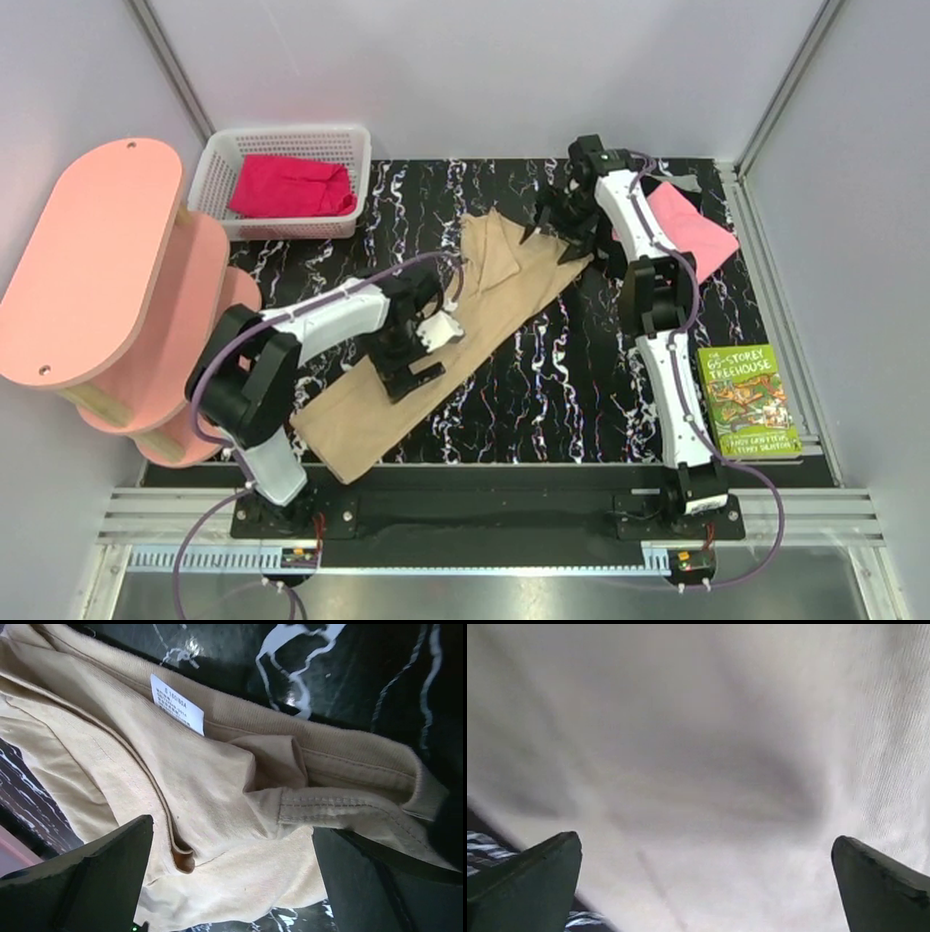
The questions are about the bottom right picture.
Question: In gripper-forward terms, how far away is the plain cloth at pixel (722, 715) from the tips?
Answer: 0.015 metres

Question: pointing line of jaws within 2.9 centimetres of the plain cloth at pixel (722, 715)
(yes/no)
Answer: no

